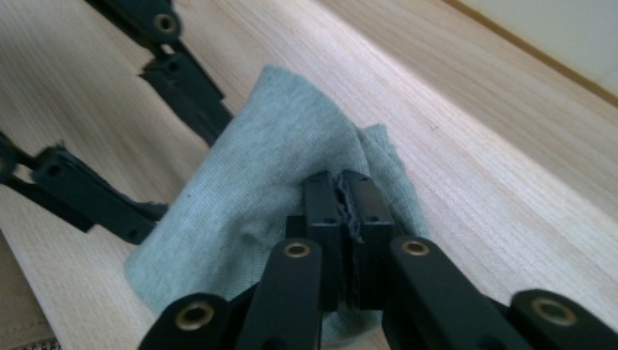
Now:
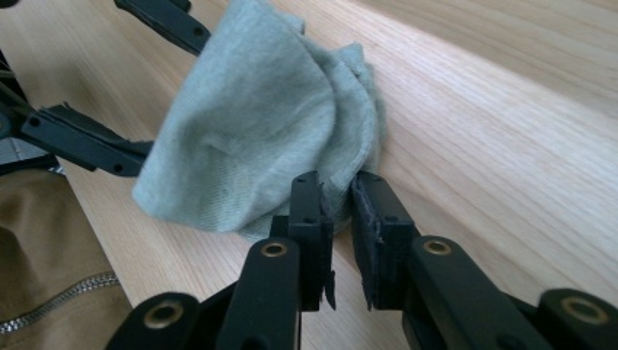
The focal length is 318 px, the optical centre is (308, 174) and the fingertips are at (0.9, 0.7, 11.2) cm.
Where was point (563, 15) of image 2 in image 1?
[612, 143]
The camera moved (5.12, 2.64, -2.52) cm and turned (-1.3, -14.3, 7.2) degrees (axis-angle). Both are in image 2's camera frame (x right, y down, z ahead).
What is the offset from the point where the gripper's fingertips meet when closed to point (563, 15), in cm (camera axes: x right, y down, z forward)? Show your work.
Same point in image 1: (612, 143)
Lens distortion: small
Without the rotation = (612, 143) rotated by (1.3, 14.3, -7.2) degrees = (809, 65)
Shift in x = 809 - 563 = 246 px
Pixels from centre = 809 - 308 = 501 px
Depth = (focal length * move right - pixels from centre * move ahead) / shift = (318 * 5.12 - 501 * (-2.52)) / 246 = (1628.16 - (-1262.52)) / 246 = 2890.68 / 246 = 11.8 cm
Right of the camera = (x - centre x) * depth / focal length = (563 - 308) * 11.8 / 318 = 9.5 cm
Down from the camera = (y - centre y) * depth / focal length = (15 - 174) * 11.8 / 318 = -5.9 cm
Offset = (right, down, depth) - fingertips = (9.5, -5.9, 11.8) - (0.9, 0.7, 11.2) = (8.6, -6.6, 0.6) cm
Between the fingers? no
